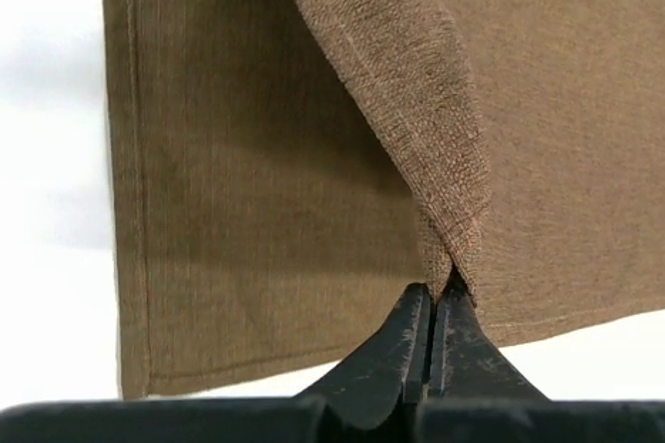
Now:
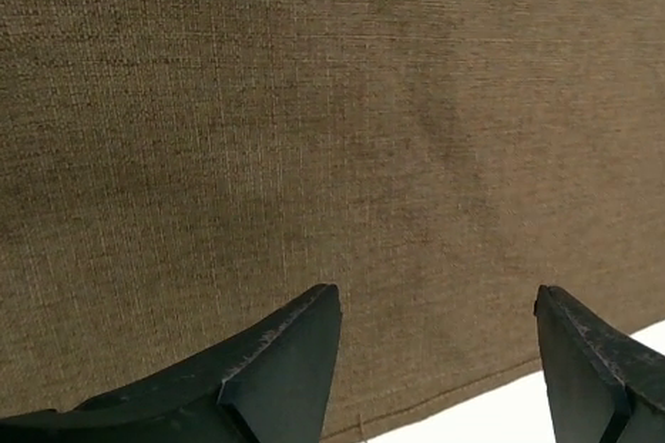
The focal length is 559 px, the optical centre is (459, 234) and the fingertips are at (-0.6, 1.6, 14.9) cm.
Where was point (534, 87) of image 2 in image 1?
[561, 72]
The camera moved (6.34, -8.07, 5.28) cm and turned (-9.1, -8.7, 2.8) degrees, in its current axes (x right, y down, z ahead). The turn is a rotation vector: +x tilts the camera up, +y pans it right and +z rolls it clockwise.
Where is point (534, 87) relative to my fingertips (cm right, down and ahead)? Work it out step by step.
In image 1: (561, 72)
Lens distortion: small
With the camera's turn undone = (561, 72) rotated by (9.1, 8.7, -2.8) degrees = (650, -47)
Disparity in y = -47 - 87 = -134 px
Pixels from centre = -47 - 234 = -281 px
Depth = (focal length * move down - pixels from centre * move ahead) / disparity = (559 * (-8.07) - (-281) * 5.28) / (-134) = (-4511.13 - (-1483.68)) / (-134) = -3027.45 / (-134) = 22.6 cm
Right of the camera = (x - centre x) * depth / focal length = (534 - 459) * 22.6 / 559 = 3.0 cm
Down from the camera = (y - centre y) * depth / focal length = (87 - 234) * 22.6 / 559 = -5.9 cm
From the fingertips = (right, down, depth) - fingertips = (3.0, -5.9, 22.6) - (-0.6, 1.6, 14.9) = (3.6, -7.5, 7.7) cm
Would the fingertips close on that exact spot? no
